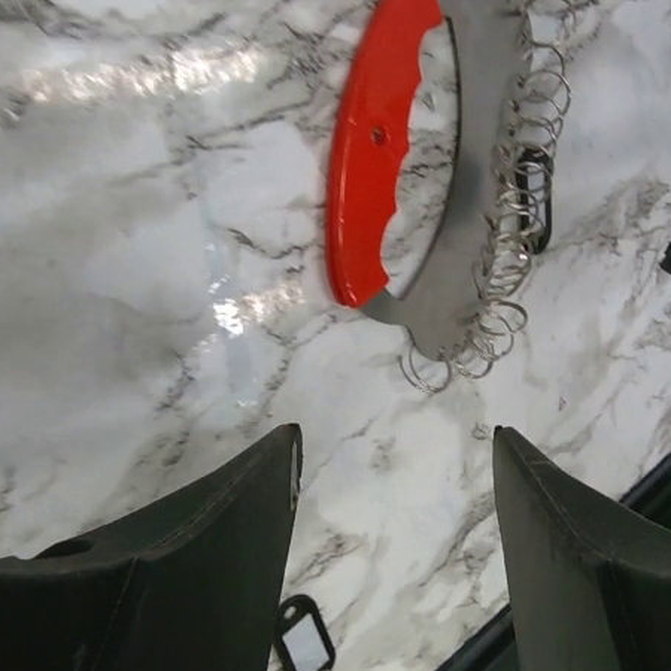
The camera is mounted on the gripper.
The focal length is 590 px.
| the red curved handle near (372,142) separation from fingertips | 10.7 cm |
